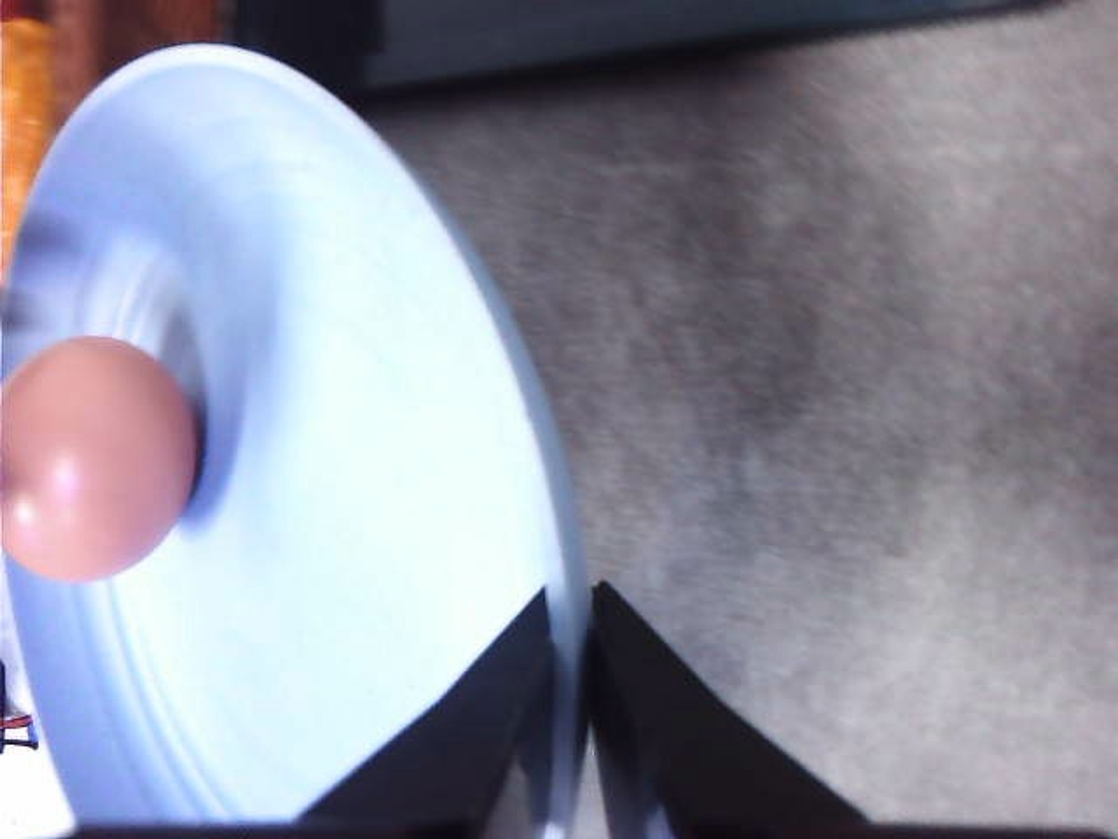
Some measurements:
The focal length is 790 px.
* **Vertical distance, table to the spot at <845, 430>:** 0.0 in.
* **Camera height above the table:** 6.2 in.
